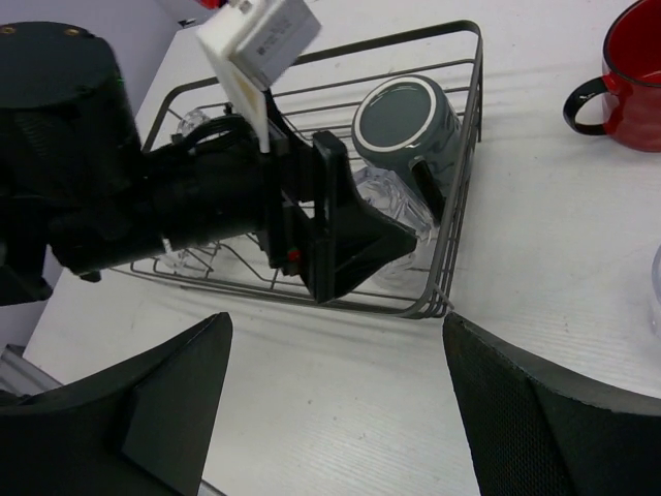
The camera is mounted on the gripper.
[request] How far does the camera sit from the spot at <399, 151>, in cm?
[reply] It's about 31.4 cm away.
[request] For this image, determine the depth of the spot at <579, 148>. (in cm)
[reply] Around 35.6 cm.
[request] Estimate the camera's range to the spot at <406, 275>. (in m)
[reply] 0.392 m, roughly.
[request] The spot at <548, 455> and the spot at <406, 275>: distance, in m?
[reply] I get 0.320 m.
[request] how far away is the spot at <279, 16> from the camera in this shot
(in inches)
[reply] Depth: 6.6 in.
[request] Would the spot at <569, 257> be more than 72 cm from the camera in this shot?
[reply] No
